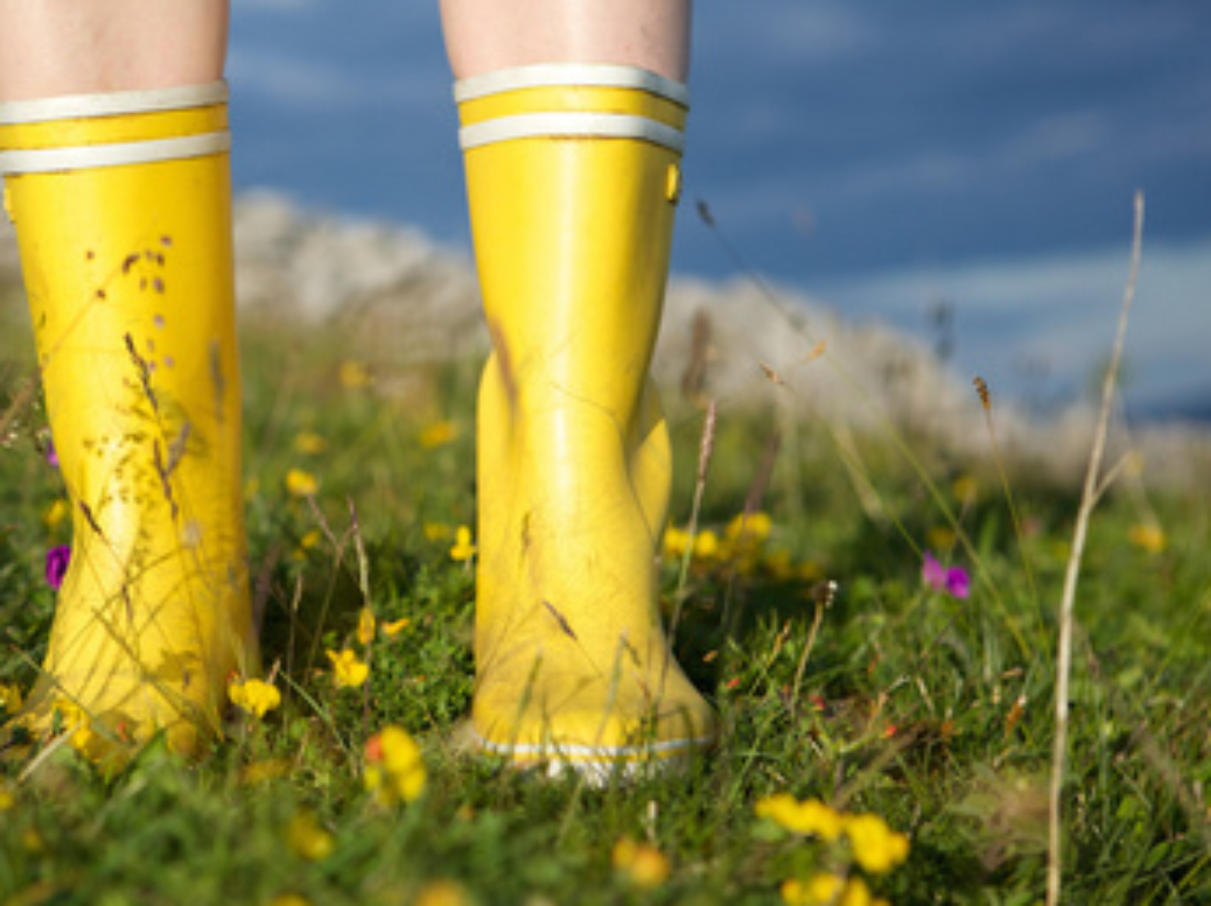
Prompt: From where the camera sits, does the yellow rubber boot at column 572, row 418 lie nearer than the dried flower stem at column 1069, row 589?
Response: no

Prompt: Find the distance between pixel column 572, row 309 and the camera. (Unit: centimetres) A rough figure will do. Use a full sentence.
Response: From the lens, pixel column 572, row 309 is about 94 cm away.

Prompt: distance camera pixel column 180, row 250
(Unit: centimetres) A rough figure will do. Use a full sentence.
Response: The range from the camera to pixel column 180, row 250 is 93 cm.

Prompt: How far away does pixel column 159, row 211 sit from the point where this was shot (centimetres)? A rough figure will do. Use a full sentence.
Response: In this image, the depth of pixel column 159, row 211 is roughly 92 cm.

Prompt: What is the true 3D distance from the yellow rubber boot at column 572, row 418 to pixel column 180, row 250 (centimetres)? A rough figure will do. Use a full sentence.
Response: The estimated distance from pixel column 180, row 250 to the yellow rubber boot at column 572, row 418 is 20 cm.

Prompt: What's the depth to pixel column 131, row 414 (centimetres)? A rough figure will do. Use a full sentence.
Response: The camera depth at pixel column 131, row 414 is 93 cm.

